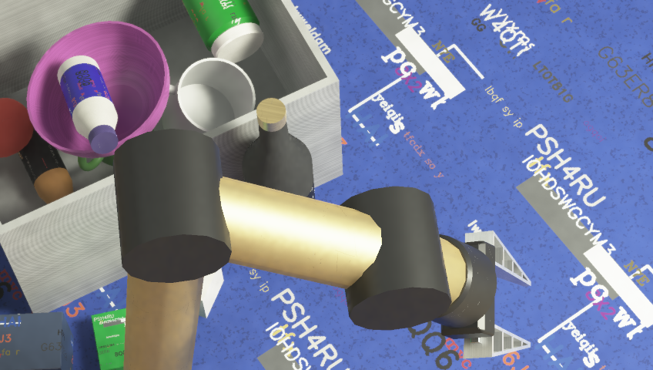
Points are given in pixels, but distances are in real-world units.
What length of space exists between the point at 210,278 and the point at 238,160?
143mm

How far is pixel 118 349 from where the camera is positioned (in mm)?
1899

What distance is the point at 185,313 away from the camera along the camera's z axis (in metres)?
1.401

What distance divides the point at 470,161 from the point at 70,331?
51.4 cm

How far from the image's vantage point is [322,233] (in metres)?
1.305

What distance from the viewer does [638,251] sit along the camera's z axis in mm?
1968

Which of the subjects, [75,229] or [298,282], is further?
[298,282]

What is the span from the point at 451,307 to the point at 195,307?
21.4 cm

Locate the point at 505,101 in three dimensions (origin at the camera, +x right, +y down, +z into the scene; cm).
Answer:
(21.9, -10.2, 206.5)

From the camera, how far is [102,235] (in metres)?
1.863

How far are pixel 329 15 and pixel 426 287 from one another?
2.853 ft

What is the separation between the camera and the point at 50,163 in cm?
199.2

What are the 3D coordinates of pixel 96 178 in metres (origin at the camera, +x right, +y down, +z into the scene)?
(-0.276, -0.008, 2.029)

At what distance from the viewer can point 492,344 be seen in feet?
4.841

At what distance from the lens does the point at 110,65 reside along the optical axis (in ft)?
6.370

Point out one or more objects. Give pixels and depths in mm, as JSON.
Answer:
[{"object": "mug", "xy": [209, 96], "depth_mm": 2015}, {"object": "jar", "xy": [226, 27], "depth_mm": 1923}]

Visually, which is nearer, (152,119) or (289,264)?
(289,264)

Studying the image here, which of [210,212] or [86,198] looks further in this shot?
[86,198]
